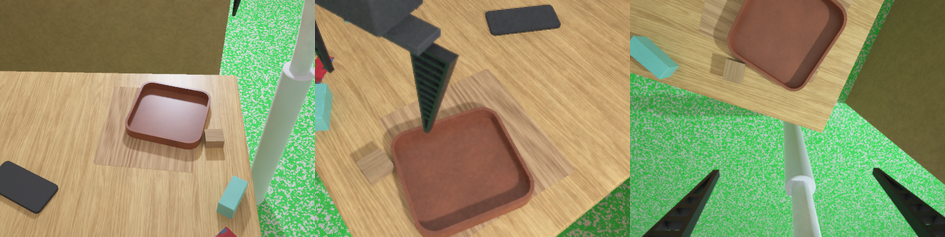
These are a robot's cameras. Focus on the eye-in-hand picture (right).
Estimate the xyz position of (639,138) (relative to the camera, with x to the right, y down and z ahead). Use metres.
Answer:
(-1.034, 0.136, 1.195)

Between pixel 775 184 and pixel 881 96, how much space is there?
40.01 inches

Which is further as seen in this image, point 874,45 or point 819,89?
point 874,45

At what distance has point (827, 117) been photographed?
0.441m

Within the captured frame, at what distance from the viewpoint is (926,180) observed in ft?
4.689

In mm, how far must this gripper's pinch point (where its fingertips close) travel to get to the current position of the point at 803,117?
327

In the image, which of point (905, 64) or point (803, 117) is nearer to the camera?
point (803, 117)

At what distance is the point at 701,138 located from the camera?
1.214 m

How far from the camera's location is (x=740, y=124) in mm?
1185

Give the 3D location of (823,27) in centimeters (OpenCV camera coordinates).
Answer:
(7.5, -19.1, 36.1)

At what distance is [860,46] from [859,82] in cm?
72.3

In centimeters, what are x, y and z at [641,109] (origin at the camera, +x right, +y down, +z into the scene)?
(-95.2, -6.1, 112.0)

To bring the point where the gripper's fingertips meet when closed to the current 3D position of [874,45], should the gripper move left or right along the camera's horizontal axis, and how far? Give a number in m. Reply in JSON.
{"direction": "right", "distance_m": 0.505}

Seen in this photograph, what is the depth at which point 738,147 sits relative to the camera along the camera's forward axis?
1.251 meters

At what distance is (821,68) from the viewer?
1.297ft

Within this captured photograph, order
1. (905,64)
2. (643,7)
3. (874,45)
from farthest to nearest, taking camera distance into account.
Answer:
(874,45) → (905,64) → (643,7)

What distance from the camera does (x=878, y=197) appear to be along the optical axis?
4.857ft

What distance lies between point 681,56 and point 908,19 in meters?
0.944

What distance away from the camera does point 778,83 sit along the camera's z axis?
0.378 metres

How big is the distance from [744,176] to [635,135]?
0.801 meters

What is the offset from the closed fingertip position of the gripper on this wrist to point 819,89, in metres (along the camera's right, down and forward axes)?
(0.071, -0.105, 0.298)

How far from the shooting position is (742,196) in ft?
4.662

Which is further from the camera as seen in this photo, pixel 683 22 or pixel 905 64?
pixel 905 64

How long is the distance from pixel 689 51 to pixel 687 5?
0.086m

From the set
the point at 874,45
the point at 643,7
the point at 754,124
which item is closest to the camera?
the point at 643,7

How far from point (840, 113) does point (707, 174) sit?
110.1 cm
